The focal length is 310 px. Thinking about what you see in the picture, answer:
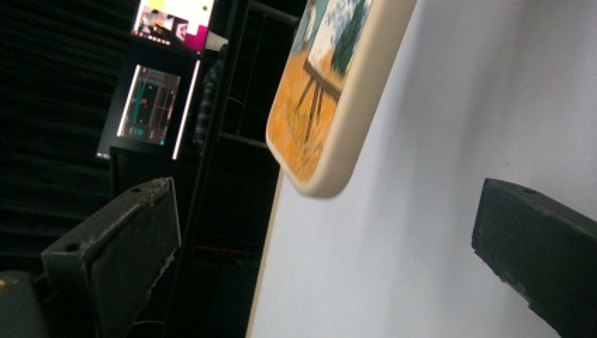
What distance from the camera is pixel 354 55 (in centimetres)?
8.8

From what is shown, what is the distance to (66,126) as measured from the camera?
67.38 inches

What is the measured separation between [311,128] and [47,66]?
218.9cm

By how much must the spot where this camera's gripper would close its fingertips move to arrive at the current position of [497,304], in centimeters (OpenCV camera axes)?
(7.9, 5.3, 2.1)

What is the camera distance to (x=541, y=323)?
10.5 centimetres

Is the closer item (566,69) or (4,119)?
(566,69)

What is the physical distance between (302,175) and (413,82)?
6.08 inches

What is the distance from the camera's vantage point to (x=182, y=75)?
5.306 ft

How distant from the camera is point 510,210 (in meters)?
0.07

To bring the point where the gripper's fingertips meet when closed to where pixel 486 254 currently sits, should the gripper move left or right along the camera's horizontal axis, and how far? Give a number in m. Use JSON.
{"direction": "right", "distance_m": 0.040}

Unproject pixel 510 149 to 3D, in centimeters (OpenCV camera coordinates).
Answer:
(10.0, -0.9, 14.3)

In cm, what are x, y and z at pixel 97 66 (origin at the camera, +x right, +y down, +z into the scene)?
(-116.5, -59.4, 176.0)

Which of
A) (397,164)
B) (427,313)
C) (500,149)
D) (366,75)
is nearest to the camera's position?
(366,75)

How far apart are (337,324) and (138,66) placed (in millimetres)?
1698

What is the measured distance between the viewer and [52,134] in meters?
1.69

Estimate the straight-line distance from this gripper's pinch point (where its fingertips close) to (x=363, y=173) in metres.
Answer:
0.15

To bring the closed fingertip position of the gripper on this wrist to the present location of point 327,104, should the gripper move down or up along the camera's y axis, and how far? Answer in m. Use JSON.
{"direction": "up", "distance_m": 0.028}

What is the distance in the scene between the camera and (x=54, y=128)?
169.4 cm

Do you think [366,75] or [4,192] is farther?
[4,192]

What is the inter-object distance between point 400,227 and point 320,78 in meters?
0.13

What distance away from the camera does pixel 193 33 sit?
5.366 ft

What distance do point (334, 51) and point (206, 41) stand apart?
68.39 inches

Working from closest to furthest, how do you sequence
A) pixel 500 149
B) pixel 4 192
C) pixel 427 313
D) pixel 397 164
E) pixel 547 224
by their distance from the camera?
pixel 547 224
pixel 500 149
pixel 427 313
pixel 397 164
pixel 4 192

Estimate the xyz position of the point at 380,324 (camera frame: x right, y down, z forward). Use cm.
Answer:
(5.4, 10.2, 20.0)

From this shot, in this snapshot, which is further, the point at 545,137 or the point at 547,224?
the point at 545,137

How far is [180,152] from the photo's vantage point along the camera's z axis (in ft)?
5.19

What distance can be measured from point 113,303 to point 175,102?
1700 millimetres
